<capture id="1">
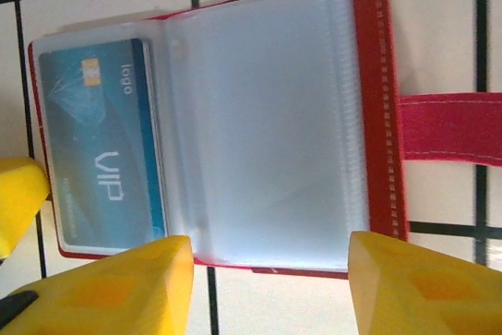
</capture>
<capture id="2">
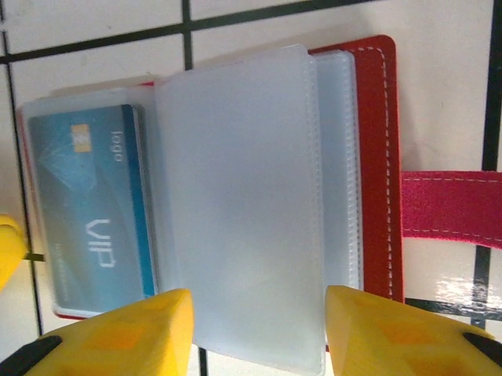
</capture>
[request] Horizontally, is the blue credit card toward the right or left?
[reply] Left
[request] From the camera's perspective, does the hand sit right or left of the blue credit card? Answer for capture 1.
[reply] Right
